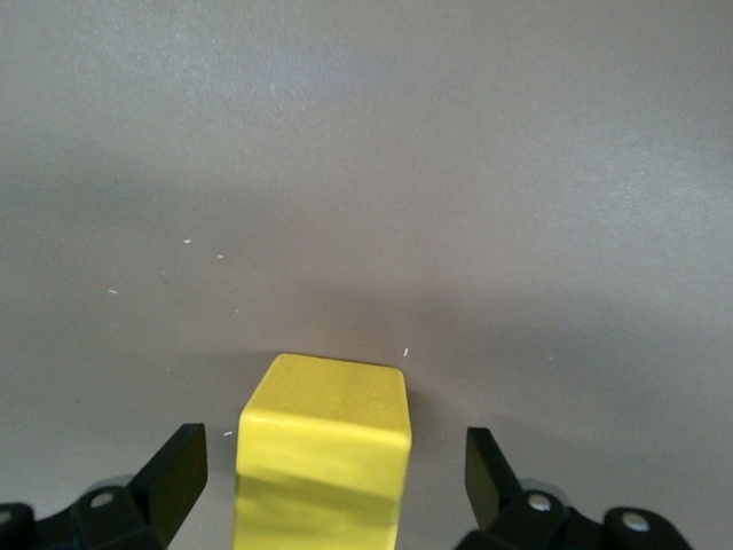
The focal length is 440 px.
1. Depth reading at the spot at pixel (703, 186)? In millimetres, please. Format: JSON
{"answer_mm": 158}
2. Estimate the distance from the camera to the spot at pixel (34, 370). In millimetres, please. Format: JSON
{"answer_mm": 172}
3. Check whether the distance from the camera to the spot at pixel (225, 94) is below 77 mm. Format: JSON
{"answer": false}
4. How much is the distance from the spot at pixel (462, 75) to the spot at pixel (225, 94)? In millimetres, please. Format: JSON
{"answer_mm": 82}
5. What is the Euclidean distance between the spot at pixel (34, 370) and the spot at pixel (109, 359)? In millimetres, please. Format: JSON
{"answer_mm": 31}
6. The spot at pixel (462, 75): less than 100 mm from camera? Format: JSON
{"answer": false}
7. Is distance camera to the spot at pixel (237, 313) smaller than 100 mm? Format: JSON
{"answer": false}
